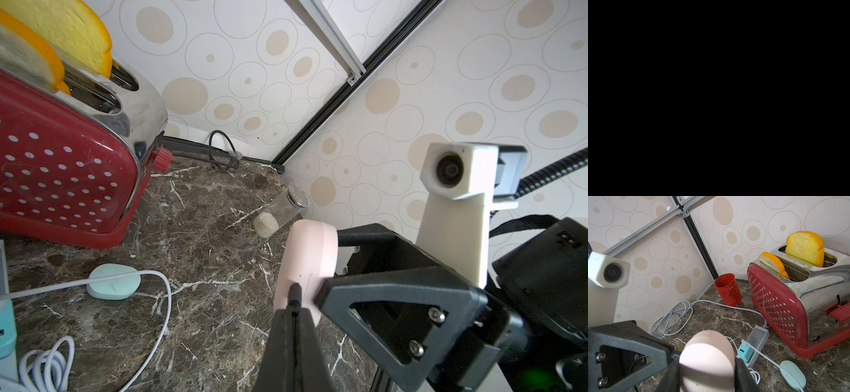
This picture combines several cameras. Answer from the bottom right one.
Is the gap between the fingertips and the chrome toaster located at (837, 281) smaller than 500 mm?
yes
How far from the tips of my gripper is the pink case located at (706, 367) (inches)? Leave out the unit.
0.6
